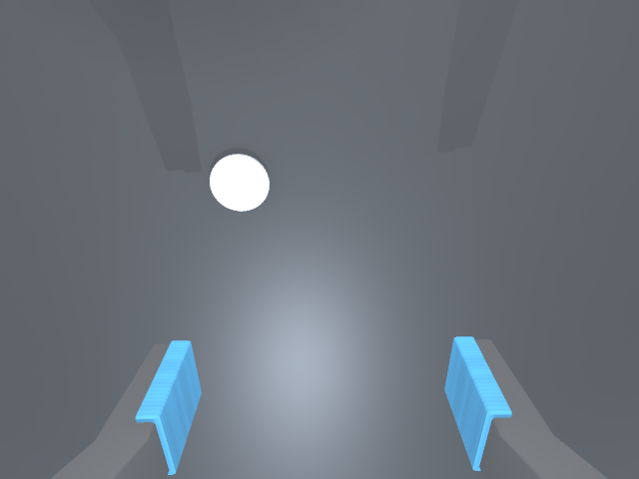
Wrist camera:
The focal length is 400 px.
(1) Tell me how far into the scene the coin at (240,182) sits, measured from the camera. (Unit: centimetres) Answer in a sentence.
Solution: In this image, the depth of the coin at (240,182) is roughly 13.9 cm.
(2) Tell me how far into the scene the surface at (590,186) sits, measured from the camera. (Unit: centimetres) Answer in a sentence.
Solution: In this image, the depth of the surface at (590,186) is roughly 14.9 cm.
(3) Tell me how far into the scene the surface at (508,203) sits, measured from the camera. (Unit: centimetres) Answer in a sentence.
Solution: In this image, the depth of the surface at (508,203) is roughly 15.1 cm.
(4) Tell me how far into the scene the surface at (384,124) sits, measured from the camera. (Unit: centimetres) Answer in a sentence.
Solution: In this image, the depth of the surface at (384,124) is roughly 13.5 cm.
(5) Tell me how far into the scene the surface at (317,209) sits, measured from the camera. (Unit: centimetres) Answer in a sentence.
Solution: In this image, the depth of the surface at (317,209) is roughly 14.8 cm.
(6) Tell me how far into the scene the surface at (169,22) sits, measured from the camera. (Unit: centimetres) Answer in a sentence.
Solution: In this image, the depth of the surface at (169,22) is roughly 11.8 cm.
